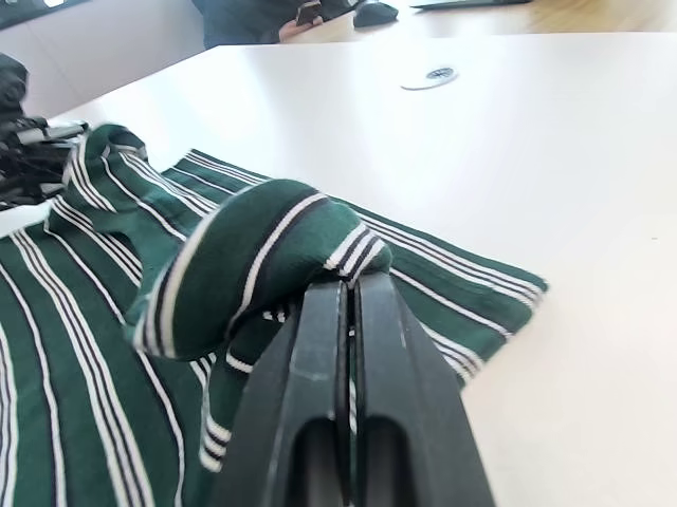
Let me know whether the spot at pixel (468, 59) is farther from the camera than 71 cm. No
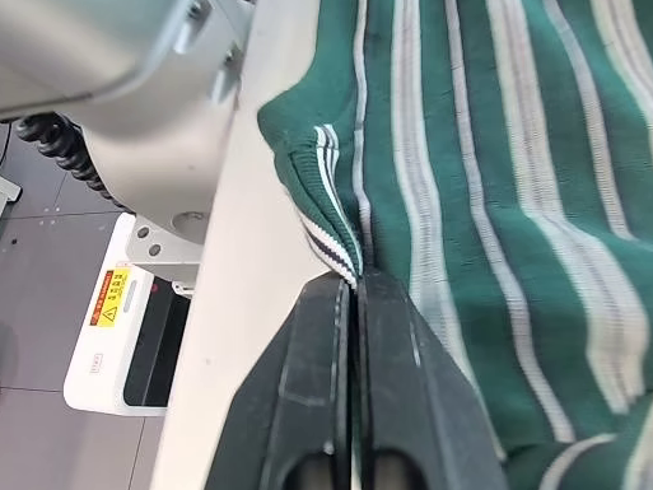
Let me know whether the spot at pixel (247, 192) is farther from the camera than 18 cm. No
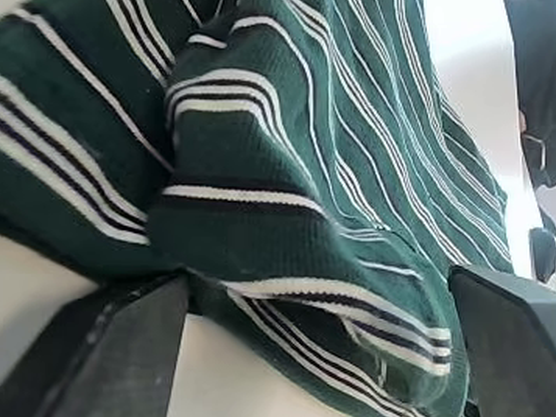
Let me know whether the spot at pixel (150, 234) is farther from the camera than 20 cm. No
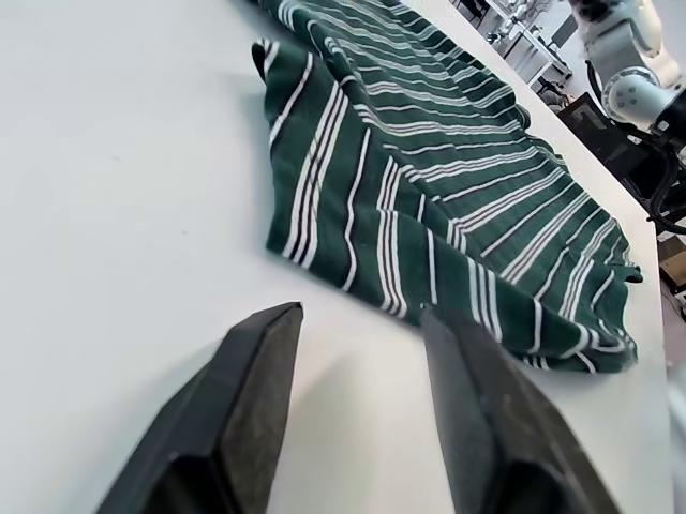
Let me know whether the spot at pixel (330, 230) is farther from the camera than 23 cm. No
